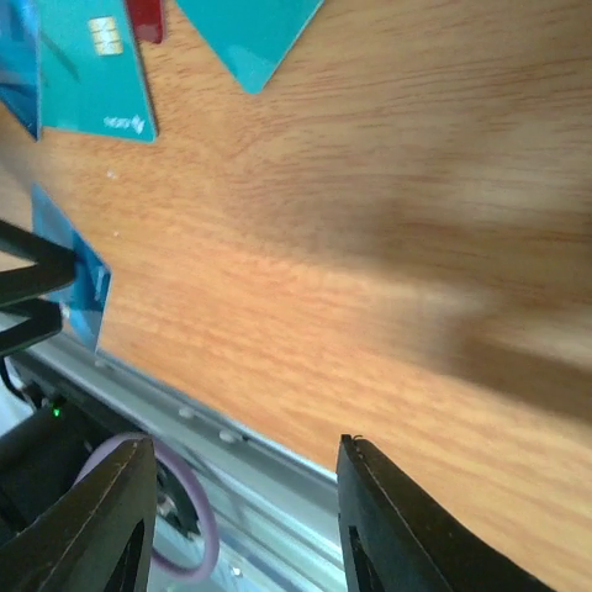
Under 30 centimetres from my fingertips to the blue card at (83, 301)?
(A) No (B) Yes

B

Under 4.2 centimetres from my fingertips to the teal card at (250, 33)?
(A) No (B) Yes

A

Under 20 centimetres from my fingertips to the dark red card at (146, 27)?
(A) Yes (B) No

A

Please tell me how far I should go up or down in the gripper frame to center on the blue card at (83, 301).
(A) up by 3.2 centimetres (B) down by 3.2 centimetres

B

